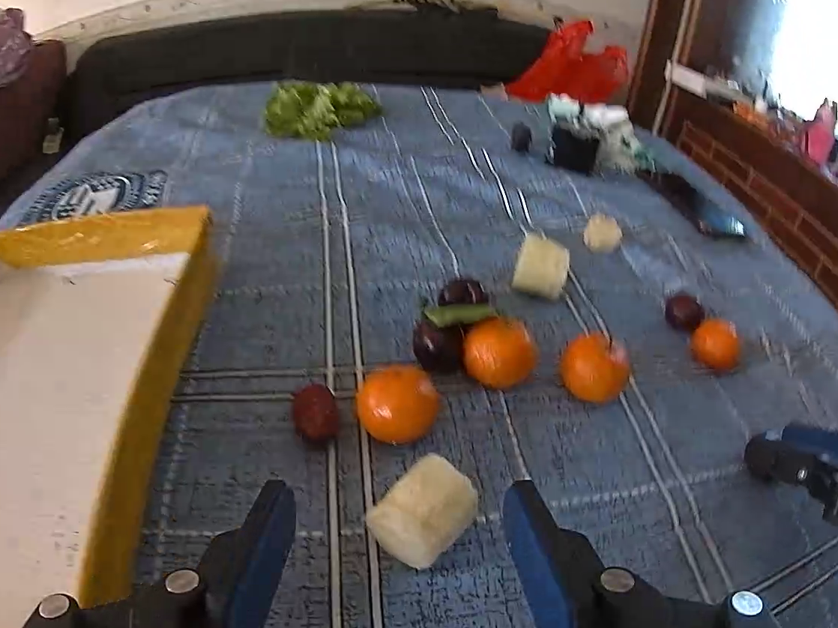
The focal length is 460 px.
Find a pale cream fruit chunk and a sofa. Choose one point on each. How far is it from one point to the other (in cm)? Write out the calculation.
Pale cream fruit chunk: pixel (422, 519), depth ≈ 14.8 cm
Sofa: pixel (298, 53), depth ≈ 118.5 cm
Gap in the image plane ≈ 110.0 cm
Depth gap = 118.5 - 14.8 = 103.7 cm
Total distance = √(gap in the image plane² + depth gap²) = √(110.0² + 103.7²) = 151.2 cm
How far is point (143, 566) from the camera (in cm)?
14.7
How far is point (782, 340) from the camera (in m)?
0.272
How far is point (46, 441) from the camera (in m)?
0.174
